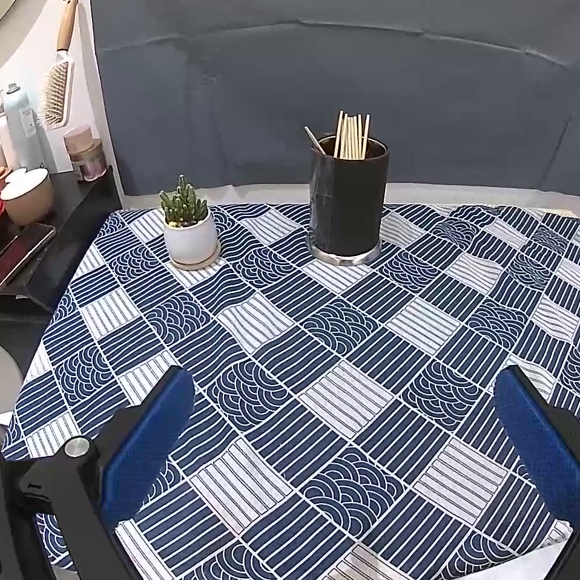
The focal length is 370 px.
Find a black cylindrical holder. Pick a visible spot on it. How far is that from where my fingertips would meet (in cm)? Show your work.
Where the fingertips would meet: at (340, 362), depth ≈ 13.1 cm
Black cylindrical holder: at (347, 201), depth ≈ 49.2 cm
Ahead = object depth - fingertip depth = 49.2 - 13.1 = 36.1 cm
Right of the fingertips ≈ 0.9 cm
Down from the fingertips ≈ -12.0 cm
Total distance = sqrt(ahead^2 + right^2 + down^2) = sqrt(36.1^2 + 0.9^2 + (-12.0)^2) = 38.1 cm
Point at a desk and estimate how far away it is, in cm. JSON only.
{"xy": [404, 319], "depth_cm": 47.6}
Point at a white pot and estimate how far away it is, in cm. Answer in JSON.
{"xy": [190, 233], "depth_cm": 48.0}
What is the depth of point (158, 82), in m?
0.55
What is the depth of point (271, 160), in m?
0.68
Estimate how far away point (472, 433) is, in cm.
35.0
